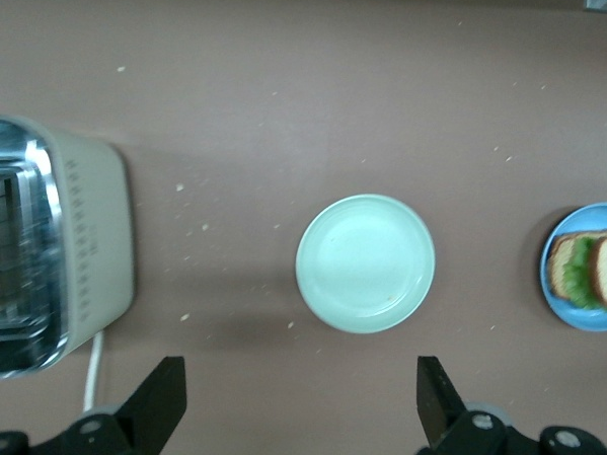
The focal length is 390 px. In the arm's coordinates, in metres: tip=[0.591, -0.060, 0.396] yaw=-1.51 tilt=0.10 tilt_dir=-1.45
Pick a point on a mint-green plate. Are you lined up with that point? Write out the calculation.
Mint-green plate: at (366, 252)
Spot straight below the gripper: (293, 237)
Error right in the image ≈ 0.105 m
Error up in the image ≈ -0.026 m
Image right, in the arm's axes = (cos(yaw), sin(yaw)) = (cos(-1.51), sin(-1.51)) = (0.061, -0.998)
Image up, in the arm's axes = (-sin(yaw), cos(yaw)) = (0.998, 0.061)
Move = error right × image right + error up × image up = 0.105 × (0.061, -0.998) + (-0.026) × (0.998, 0.061) = (-0.020, -0.106) m
Goal = tip + move = (0.591, -0.060) + (-0.020, -0.106) = (0.571, -0.166) m
Length of the move = √((-0.020)² + (-0.106)²) = 0.108 m
Lined up (within 0.02 m)? 0.108 ≥ 0.02, so no
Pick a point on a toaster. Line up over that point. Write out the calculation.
Toaster: at (66, 236)
Spot straight below the gripper: (293, 237)
Error right in the image ≈ -0.219 m
Error up in the image ≈ 0.030 m
Image right, in the arm's axes = (cos(yaw), sin(yaw)) = (cos(-1.51), sin(-1.51)) = (0.061, -0.998)
Image up, in the arm's axes = (-sin(yaw), cos(yaw)) = (0.998, 0.061)
Move = error right × image right + error up × image up = -0.219 × (0.061, -0.998) + 0.030 × (0.998, 0.061) = (0.017, 0.220) m
Goal = tip + move = (0.591, -0.060) + (0.017, 0.220) = (0.608, 0.160) m
Length of the move = √(0.017² + 0.220²) = 0.221 m
Lined up before the move (within 0.02 m)? 0.221 ≥ 0.02, so no
